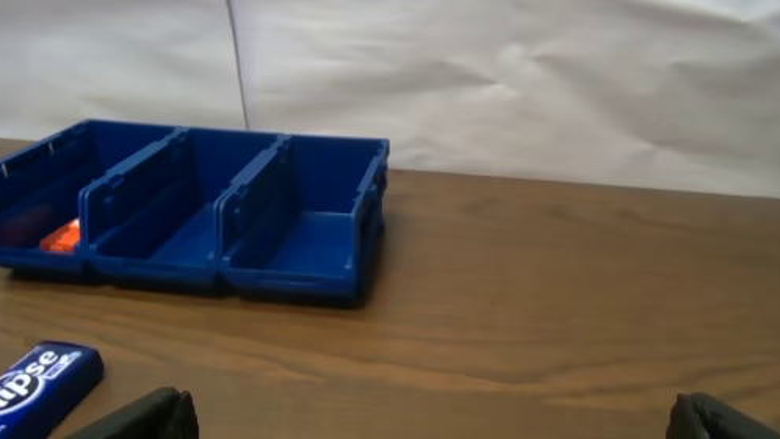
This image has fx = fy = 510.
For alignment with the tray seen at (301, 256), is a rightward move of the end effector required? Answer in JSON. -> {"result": false}
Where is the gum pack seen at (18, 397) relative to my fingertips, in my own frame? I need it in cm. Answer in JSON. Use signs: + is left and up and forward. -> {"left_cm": 22.5, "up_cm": -12.9, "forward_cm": 12.0}
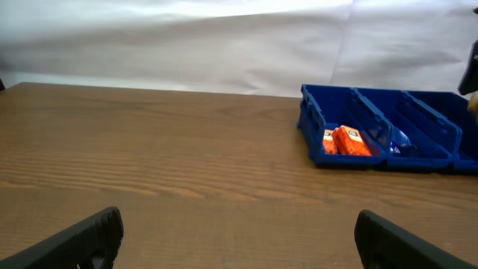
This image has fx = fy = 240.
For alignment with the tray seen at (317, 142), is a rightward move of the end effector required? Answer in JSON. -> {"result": true}
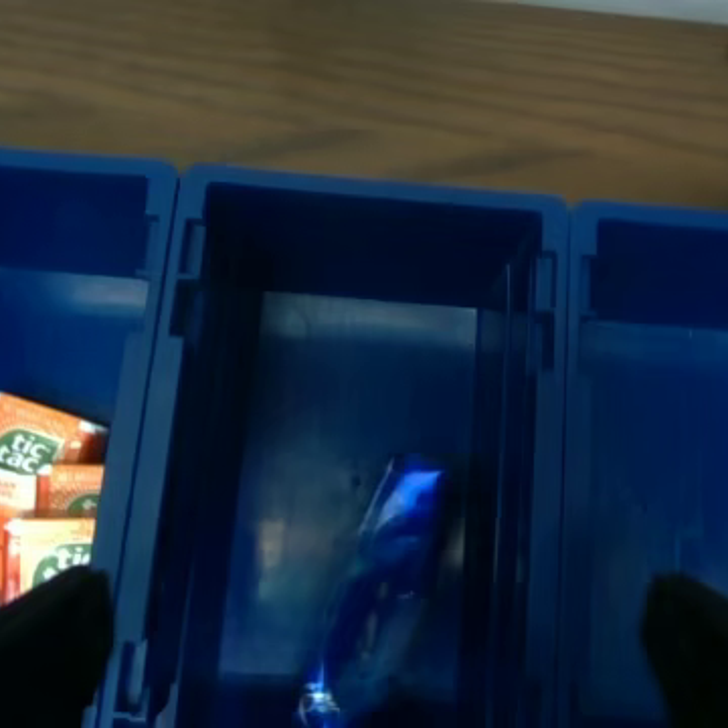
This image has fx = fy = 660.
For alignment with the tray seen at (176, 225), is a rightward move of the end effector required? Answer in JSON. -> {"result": false}
